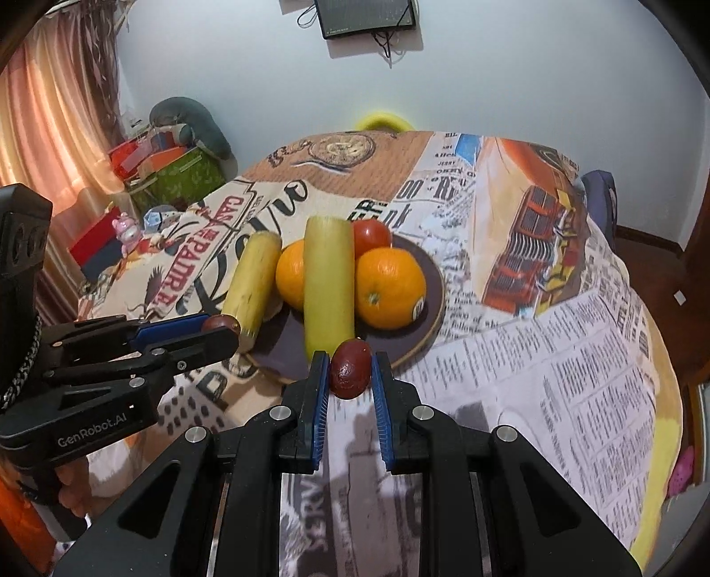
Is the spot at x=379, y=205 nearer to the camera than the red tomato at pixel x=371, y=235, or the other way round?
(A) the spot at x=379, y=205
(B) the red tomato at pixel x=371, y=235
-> B
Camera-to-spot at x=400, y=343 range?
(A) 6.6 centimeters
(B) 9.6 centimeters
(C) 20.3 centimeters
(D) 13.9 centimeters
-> C
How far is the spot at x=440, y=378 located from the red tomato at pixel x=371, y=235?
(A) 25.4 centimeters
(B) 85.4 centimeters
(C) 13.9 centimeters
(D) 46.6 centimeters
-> C
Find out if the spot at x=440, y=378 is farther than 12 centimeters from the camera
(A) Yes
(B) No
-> A
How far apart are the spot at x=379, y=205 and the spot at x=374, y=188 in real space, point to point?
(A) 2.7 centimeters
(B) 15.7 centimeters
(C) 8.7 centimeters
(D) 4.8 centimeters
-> D
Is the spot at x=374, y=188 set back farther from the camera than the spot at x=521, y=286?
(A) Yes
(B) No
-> A
